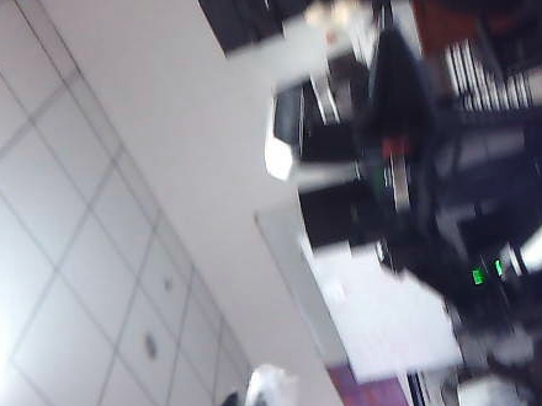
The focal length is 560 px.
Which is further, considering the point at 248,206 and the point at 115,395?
the point at 248,206

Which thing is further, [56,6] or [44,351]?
[56,6]

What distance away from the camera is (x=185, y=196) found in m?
4.23

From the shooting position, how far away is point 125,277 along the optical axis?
3548 millimetres

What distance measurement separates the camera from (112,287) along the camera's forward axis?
339.2cm

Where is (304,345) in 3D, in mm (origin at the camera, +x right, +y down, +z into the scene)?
(293, 1221, 4849)

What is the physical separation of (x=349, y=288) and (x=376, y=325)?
416 millimetres

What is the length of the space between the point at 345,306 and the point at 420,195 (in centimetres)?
408.1

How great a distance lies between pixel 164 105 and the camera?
3885mm

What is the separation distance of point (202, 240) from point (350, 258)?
45.63 inches

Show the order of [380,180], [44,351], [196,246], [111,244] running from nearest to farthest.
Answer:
1. [380,180]
2. [44,351]
3. [111,244]
4. [196,246]

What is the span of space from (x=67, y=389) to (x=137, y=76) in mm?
2016

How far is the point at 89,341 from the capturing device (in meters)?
3.06

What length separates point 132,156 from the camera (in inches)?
161.25

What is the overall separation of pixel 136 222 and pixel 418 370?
260.6cm

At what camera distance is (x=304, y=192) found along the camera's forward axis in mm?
495

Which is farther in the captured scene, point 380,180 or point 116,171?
point 116,171

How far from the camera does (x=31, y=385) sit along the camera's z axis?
8.563 feet

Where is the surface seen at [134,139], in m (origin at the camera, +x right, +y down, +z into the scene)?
(-0.966, -0.453, 4.025)

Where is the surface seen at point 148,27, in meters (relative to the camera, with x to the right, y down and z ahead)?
(-0.786, -1.129, 3.614)

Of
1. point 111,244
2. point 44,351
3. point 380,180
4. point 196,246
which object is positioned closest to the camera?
point 380,180

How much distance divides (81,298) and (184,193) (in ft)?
4.32

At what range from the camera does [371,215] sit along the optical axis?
1.573 ft
